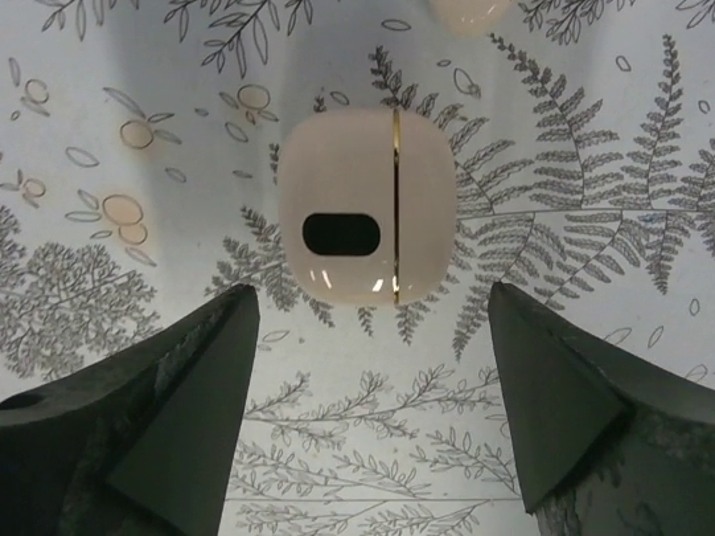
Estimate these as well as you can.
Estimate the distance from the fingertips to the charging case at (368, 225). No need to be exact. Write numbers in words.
two centimetres
